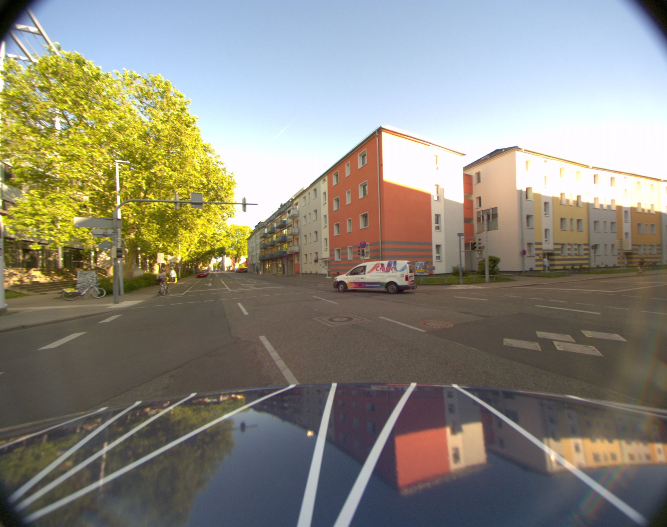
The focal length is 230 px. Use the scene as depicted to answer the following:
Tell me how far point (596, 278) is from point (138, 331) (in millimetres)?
30633

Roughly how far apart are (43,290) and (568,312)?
30.0 metres

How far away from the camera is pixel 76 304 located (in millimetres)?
12281

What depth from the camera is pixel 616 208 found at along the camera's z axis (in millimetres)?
28912

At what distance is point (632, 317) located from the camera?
22.4ft

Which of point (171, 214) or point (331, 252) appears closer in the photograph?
point (331, 252)

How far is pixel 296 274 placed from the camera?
38272 millimetres

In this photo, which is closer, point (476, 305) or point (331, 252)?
point (476, 305)

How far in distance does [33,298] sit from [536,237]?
4019 centimetres

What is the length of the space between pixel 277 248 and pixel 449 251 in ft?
117

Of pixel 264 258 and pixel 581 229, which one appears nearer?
pixel 581 229

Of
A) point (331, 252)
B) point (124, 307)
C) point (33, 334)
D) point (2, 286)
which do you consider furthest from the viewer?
point (331, 252)

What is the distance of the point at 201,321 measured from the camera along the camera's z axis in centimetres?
766

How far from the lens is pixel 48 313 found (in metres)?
9.93

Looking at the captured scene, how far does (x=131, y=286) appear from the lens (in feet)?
56.1

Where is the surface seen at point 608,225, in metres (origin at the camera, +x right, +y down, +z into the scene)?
(33.29, -4.98, 28.43)

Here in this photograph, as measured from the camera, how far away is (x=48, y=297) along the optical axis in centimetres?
1524

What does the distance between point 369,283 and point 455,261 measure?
13519mm

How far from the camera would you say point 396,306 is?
9.32 m

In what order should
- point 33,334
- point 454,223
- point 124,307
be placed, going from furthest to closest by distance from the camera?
point 454,223, point 124,307, point 33,334

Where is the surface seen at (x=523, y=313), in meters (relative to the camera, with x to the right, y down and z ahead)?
(6.02, 1.50, 7.49)

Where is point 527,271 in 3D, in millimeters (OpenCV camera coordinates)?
(18790, 547, 22847)

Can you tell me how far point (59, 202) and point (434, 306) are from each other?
70.5ft
